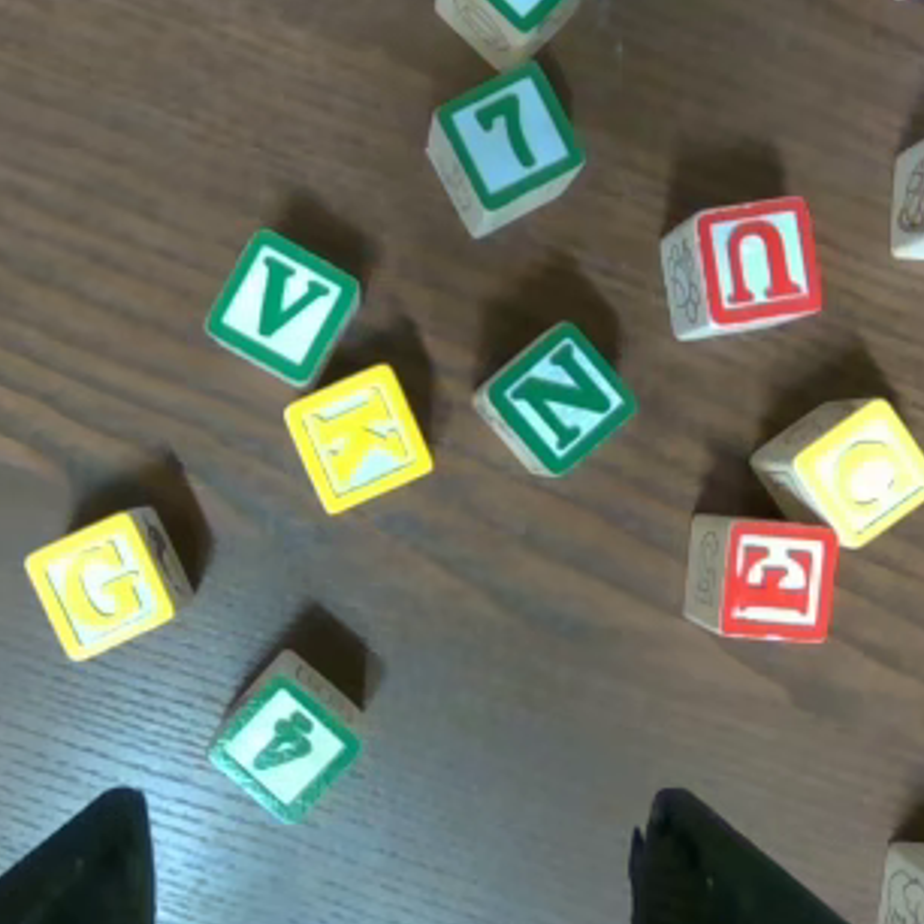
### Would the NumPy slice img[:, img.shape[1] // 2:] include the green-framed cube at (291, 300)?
no

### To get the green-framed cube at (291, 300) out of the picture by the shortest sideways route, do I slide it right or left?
left

